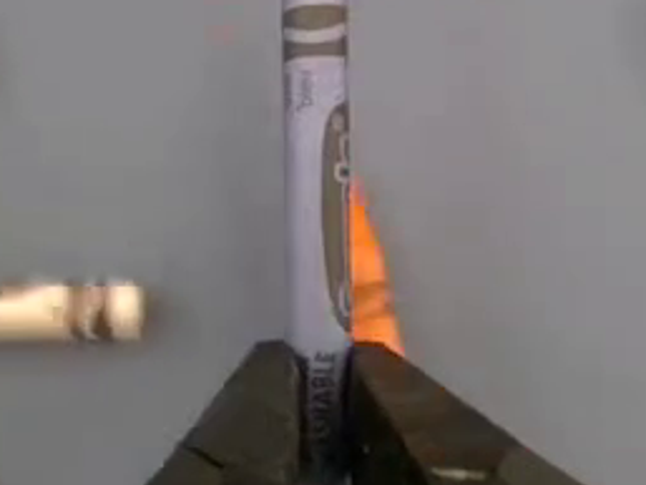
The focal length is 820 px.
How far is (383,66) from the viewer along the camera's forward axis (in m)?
0.140

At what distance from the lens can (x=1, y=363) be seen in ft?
0.412

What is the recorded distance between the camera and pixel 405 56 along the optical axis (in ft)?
0.461

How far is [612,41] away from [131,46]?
0.269 ft

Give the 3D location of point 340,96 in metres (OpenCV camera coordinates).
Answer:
(0.002, -0.018, 0.102)

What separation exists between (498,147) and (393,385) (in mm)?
63

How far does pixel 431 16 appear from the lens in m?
0.142

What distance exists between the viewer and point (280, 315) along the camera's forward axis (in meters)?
0.133

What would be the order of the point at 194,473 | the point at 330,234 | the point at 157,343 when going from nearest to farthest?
1. the point at 194,473
2. the point at 330,234
3. the point at 157,343

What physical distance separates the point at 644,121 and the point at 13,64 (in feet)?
0.351

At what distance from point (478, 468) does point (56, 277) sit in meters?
0.081

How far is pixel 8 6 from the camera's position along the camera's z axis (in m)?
0.131

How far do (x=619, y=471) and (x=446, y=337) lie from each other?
3.6 centimetres

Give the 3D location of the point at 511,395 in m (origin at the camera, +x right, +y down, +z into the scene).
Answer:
(0.031, 0.025, 0.138)

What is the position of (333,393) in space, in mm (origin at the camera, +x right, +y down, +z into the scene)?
(1, 19, 101)

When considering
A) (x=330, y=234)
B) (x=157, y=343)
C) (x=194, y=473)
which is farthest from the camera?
(x=157, y=343)

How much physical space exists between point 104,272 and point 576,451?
83 mm

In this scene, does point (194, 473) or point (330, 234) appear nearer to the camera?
point (194, 473)

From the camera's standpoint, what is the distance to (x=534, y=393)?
0.138 m

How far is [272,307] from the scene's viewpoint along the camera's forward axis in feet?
0.437

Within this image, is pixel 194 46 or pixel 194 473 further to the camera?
pixel 194 46

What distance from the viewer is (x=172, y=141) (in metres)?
0.133

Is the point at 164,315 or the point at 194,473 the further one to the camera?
the point at 164,315
